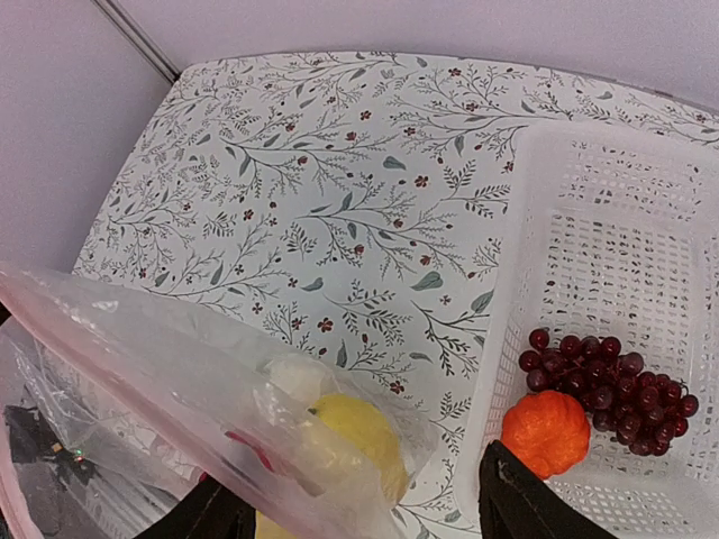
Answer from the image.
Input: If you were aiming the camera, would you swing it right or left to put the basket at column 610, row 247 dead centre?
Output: right
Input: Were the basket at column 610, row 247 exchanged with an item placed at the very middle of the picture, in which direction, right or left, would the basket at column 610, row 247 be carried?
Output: left
